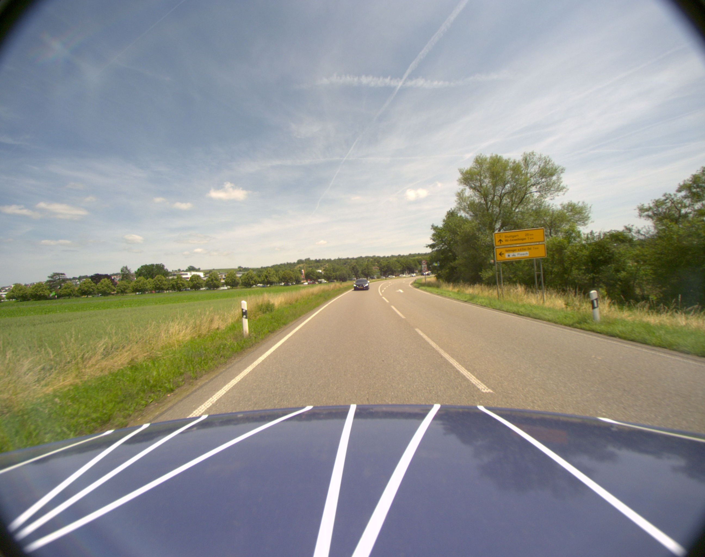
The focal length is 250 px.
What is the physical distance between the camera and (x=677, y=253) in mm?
11000

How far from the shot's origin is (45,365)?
5.28m

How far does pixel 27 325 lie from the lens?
13754mm

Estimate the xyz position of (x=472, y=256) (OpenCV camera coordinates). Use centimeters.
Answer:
(1496, -313, 3126)

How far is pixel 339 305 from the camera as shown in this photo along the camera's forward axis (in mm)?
14961

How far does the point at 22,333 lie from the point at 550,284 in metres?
30.0

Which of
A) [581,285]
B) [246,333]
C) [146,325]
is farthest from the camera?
[581,285]

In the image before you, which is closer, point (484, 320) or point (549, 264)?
point (484, 320)

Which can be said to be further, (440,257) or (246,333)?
(440,257)

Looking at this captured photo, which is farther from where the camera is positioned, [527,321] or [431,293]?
[431,293]

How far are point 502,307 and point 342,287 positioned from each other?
2634 cm

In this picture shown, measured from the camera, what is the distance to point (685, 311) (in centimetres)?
1089

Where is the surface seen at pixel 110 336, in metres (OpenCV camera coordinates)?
(-8.18, 1.86, 8.33)

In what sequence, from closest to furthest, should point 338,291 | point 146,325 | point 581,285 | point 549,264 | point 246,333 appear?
1. point 246,333
2. point 146,325
3. point 581,285
4. point 549,264
5. point 338,291

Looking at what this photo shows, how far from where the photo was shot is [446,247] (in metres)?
45.3

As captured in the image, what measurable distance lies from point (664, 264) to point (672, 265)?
67cm

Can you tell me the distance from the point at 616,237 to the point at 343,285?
101 ft

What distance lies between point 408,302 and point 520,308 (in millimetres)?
6152

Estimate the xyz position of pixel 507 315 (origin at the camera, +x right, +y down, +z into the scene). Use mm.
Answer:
(6029, 1342, 9741)

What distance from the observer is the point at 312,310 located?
12977 millimetres

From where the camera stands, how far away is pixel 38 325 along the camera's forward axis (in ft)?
44.5

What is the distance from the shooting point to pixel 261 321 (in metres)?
9.42

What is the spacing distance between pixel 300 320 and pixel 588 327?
9211 mm
